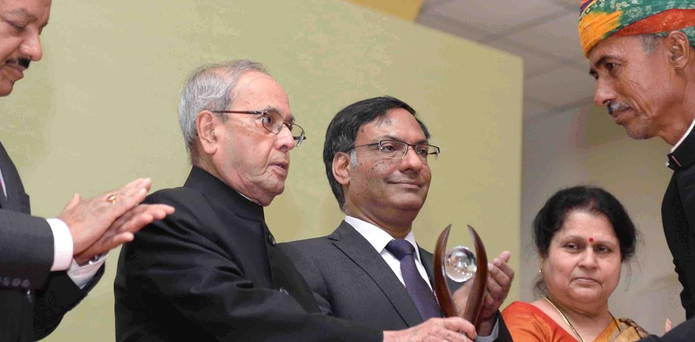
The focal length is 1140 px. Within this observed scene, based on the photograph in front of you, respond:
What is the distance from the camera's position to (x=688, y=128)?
2.83 m

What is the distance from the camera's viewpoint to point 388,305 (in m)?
3.18

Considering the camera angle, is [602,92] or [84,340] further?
[84,340]

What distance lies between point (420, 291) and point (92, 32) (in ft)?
5.71

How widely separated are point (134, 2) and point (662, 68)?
7.46ft

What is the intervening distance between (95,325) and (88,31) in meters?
1.10

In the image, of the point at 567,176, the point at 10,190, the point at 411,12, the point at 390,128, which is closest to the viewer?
the point at 10,190

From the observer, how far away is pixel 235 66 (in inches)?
124

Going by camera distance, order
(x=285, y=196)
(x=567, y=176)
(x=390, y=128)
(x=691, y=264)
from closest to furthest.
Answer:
(x=691, y=264), (x=390, y=128), (x=285, y=196), (x=567, y=176)

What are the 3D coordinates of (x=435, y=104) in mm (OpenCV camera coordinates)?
(431, -326, 5577)

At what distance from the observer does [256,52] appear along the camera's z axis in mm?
4823

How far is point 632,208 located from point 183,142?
6.63 m

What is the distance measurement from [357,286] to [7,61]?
1213 millimetres

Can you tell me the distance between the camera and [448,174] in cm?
548

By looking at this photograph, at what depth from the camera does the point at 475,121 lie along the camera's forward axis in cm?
571

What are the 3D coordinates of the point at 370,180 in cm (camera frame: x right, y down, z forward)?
(7, 3, 361)

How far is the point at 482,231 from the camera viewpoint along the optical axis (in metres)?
5.54

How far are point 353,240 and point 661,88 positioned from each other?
1.02 m

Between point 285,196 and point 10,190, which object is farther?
point 285,196

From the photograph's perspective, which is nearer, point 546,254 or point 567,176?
point 546,254

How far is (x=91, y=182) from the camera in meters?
4.20

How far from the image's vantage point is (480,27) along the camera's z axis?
8.81 metres

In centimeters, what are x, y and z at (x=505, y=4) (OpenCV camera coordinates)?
(115, -121, 837)
